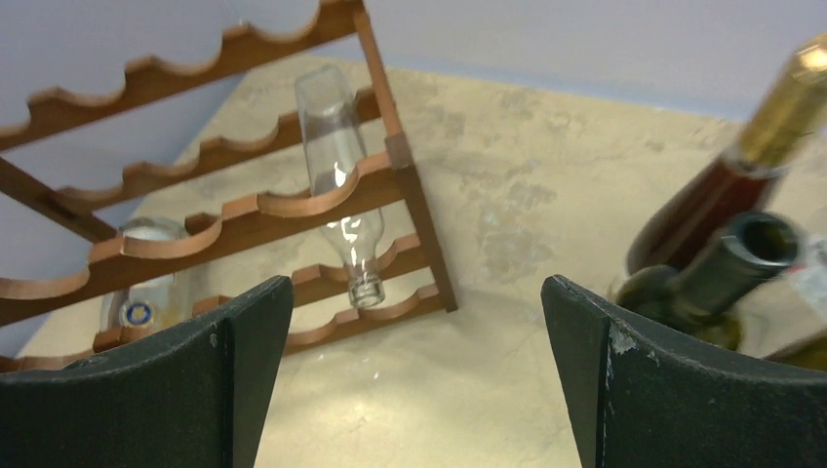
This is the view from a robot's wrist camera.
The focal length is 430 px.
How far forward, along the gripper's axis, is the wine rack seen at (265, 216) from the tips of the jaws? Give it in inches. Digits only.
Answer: 4.1
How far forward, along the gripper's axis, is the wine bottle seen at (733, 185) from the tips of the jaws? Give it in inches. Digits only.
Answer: 3.8
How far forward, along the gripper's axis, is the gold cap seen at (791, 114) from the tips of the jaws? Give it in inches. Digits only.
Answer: 3.5
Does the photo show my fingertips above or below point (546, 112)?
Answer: Below
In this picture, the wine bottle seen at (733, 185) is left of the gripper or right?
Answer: right
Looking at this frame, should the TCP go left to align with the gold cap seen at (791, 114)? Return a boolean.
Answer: False
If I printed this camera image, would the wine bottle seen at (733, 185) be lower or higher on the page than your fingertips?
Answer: Higher
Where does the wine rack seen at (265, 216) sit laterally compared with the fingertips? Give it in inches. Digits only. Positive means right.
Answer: -4.0
